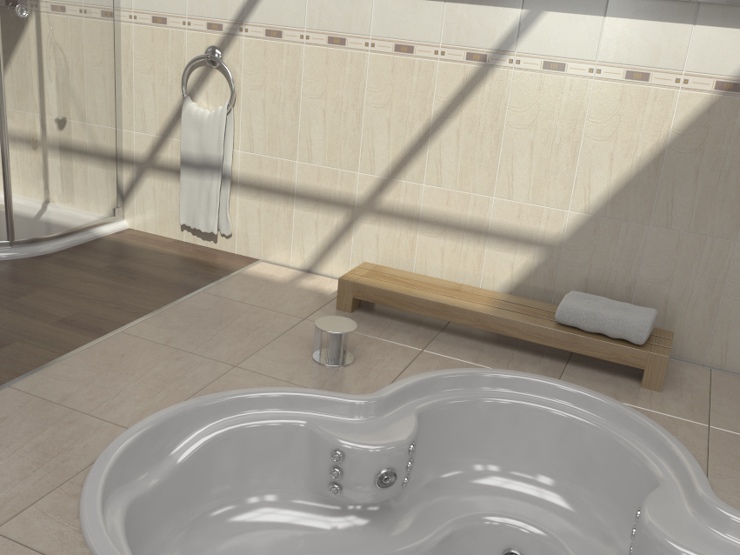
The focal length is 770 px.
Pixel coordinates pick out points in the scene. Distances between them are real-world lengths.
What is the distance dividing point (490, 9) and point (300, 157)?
103 cm

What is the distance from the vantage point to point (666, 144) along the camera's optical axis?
2.82 metres

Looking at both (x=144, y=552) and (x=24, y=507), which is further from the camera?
(x=144, y=552)

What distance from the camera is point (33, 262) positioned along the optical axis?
3.37m

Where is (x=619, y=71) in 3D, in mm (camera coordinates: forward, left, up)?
(2819, -909, 749)

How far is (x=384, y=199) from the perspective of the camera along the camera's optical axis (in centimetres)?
333

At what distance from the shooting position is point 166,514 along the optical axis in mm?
2260

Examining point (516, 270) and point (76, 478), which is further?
point (516, 270)

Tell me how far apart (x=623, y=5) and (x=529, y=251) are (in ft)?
3.21

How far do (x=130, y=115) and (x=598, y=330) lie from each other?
2424 millimetres

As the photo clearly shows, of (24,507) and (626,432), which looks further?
(626,432)

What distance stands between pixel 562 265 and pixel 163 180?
195 cm

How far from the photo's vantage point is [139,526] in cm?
211

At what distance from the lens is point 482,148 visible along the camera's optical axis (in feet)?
10.2

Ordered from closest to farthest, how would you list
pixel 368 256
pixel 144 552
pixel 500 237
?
pixel 144 552
pixel 500 237
pixel 368 256

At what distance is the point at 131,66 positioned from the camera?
12.0ft

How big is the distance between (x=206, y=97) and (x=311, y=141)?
22.4 inches

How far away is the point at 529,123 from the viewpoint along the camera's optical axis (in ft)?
9.84

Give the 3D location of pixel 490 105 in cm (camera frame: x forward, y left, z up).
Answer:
(304, -48, 68)

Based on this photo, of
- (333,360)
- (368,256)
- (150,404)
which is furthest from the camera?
(368,256)

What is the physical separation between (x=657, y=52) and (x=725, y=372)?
122 centimetres

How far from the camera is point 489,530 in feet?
8.59

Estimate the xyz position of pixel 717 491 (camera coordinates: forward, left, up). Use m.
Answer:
(2.17, -0.98, -0.60)
